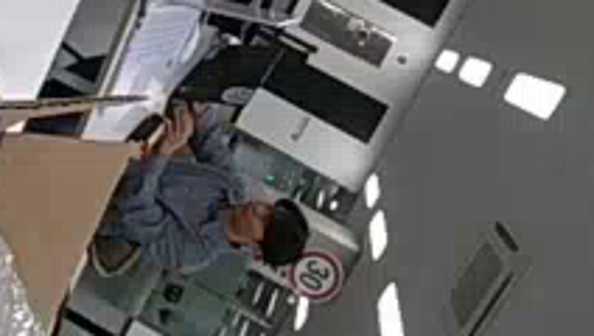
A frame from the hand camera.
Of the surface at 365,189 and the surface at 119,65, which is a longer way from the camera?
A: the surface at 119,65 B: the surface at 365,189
B
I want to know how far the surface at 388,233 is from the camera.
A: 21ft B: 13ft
A
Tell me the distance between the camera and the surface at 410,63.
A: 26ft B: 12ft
A
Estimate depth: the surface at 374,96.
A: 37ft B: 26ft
B
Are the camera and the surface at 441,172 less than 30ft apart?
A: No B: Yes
B
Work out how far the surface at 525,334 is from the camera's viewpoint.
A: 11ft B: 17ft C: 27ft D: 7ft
A
